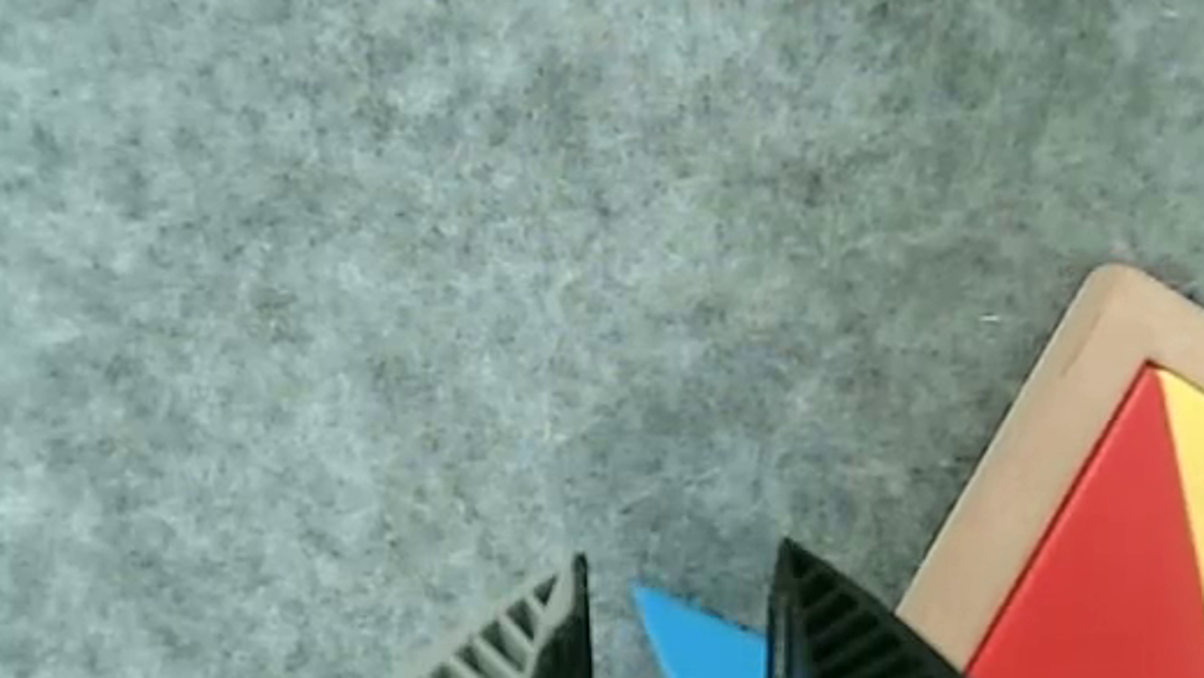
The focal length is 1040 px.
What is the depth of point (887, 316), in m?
0.151
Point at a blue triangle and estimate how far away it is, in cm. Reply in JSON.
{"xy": [713, 665], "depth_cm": 14.4}
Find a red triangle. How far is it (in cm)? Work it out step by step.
Location: (1096, 660)
Edge pixels: (987, 640), (1203, 596)
Size in pixels = √((1203 − 987)² + (640 − 596)²) = 220 px
Real size ≈ 3.2 cm
Distance from the camera = focal length × real size ÷ size in pixels = 1040 × 3.2 ÷ 220 = 15.1 cm
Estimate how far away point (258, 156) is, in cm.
13.8
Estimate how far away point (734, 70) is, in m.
0.146
